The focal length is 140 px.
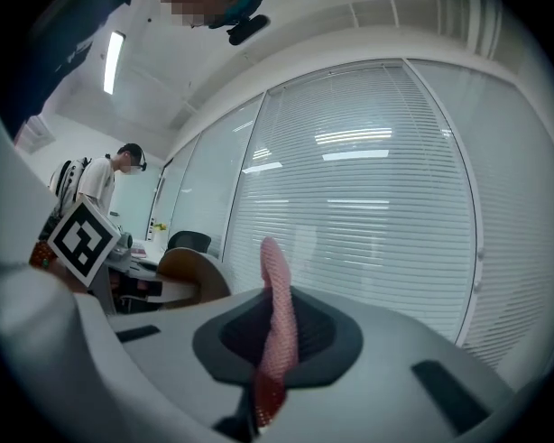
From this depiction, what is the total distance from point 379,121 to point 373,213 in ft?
1.324

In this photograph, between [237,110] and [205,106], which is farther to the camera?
[205,106]

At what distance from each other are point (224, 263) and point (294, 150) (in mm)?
687

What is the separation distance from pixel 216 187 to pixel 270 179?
45.4cm

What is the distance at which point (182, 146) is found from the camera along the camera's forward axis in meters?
1.792

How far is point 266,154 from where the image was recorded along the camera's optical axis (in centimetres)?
69.0

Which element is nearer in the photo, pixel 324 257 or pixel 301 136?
pixel 324 257

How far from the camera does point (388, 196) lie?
0.361m

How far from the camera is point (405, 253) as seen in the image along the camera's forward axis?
30.7cm

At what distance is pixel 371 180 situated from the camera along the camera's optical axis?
15.71 inches

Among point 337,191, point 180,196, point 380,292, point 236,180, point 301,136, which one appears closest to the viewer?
point 380,292

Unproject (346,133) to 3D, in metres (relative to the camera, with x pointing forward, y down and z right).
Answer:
(0.473, -0.369, 0.287)

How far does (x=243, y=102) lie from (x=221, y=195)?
3.090 ft

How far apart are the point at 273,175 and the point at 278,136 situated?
0.247 meters

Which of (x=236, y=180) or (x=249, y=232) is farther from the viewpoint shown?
(x=236, y=180)

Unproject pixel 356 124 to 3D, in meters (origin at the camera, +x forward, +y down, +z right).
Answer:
(0.451, -0.416, 0.337)

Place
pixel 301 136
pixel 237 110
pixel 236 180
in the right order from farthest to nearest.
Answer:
pixel 237 110
pixel 236 180
pixel 301 136

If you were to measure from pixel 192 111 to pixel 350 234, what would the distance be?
11.126 feet

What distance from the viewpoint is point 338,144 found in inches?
19.04

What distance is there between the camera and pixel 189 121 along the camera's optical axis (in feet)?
7.256

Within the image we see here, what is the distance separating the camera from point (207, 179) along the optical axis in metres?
0.988

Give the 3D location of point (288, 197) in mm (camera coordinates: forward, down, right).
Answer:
(566, -103, 47)

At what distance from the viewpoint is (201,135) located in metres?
1.396
